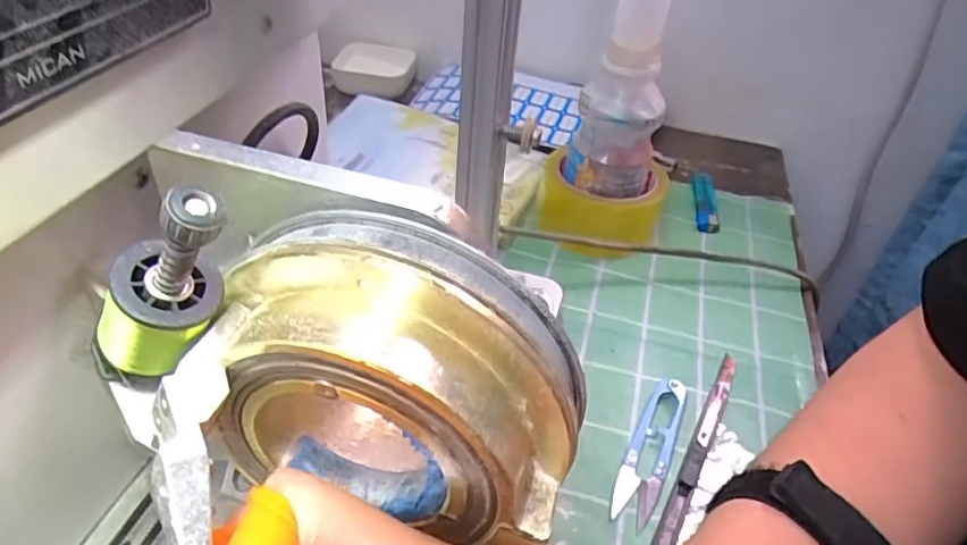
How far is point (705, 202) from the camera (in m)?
0.560
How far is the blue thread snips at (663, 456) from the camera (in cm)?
36.3
